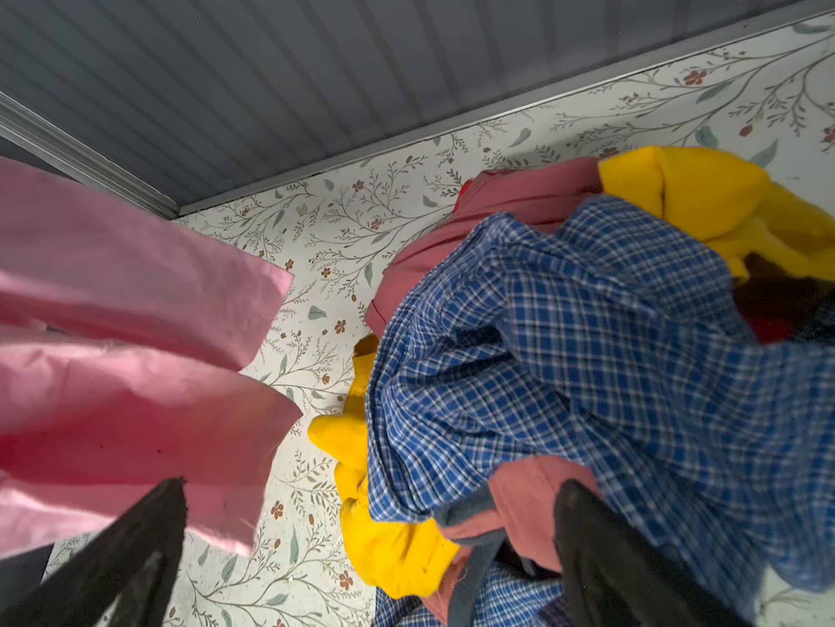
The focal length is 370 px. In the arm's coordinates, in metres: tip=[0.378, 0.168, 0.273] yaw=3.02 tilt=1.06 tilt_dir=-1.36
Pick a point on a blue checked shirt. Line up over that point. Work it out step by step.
Blue checked shirt: at (575, 344)
Spot straight below the gripper: (468, 499)
Error right in the image ~ 0.055 m
Error up in the image ~ 0.042 m
Image right, in the arm's axes = (cos(yaw), sin(yaw)) = (cos(3.02), sin(3.02)) = (-0.993, 0.121)
Image up, in the arm's axes = (-sin(yaw), cos(yaw)) = (-0.121, -0.993)
Move = error right * image right + error up * image up = 0.055 * (-0.993, 0.121) + 0.042 * (-0.121, -0.993) = (-0.060, -0.035) m
New position = tip + move = (0.378, 0.168) + (-0.060, -0.035) = (0.318, 0.133) m
Distance to move = sqrt((-0.060)**2 + (-0.035)**2) = 0.069 m
Lined up already (within 0.02 m)? 0.069 >= 0.02, so no
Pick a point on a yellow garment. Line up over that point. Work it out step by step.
Yellow garment: at (715, 195)
Spot straight below the gripper: (468, 499)
Error right in the image ~ 0.123 m
Error up in the image ~ 0.106 m
Image right, in the arm's axes = (cos(yaw), sin(yaw)) = (cos(3.02), sin(3.02)) = (-0.993, 0.121)
Image up, in the arm's axes = (-sin(yaw), cos(yaw)) = (-0.121, -0.993)
Move = error right * image right + error up * image up = 0.123 * (-0.993, 0.121) + 0.106 * (-0.121, -0.993) = (-0.135, -0.090) m
New position = tip + move = (0.378, 0.168) + (-0.135, -0.090) = (0.243, 0.078) m
Distance to move = sqrt((-0.135)**2 + (-0.090)**2) = 0.162 m
Lined up already (within 0.02 m)? 0.162 >= 0.02, so no
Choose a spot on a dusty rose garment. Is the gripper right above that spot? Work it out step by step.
Dusty rose garment: at (542, 195)
Spot straight below the gripper: (468, 499)
Error right in the image ~ 0.061 m
Error up in the image ~ 0.175 m
Image right, in the arm's axes = (cos(yaw), sin(yaw)) = (cos(3.02), sin(3.02)) = (-0.993, 0.121)
Image up, in the arm's axes = (-sin(yaw), cos(yaw)) = (-0.121, -0.993)
Move = error right * image right + error up * image up = 0.061 * (-0.993, 0.121) + 0.175 * (-0.121, -0.993) = (-0.082, -0.166) m
New position = tip + move = (0.378, 0.168) + (-0.082, -0.166) = (0.296, 0.002) m
Distance to move = sqrt((-0.082)**2 + (-0.166)**2) = 0.185 m
Lined up (within 0.02 m)? 0.185 >= 0.02, so no
